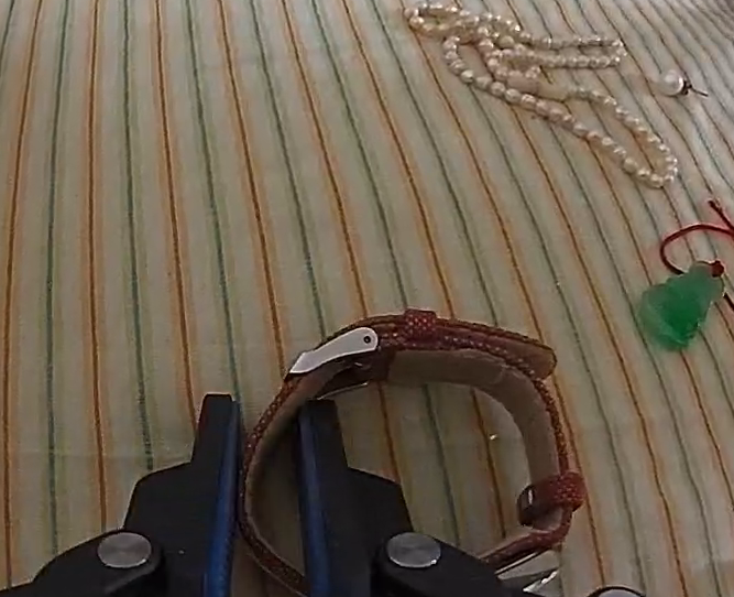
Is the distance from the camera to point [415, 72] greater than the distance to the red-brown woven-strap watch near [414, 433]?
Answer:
yes
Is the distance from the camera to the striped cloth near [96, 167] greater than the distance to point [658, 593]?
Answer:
yes
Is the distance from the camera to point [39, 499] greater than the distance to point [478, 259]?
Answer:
no
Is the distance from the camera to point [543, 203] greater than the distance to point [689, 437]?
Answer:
yes
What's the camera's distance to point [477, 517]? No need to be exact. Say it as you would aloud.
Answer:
thirteen centimetres
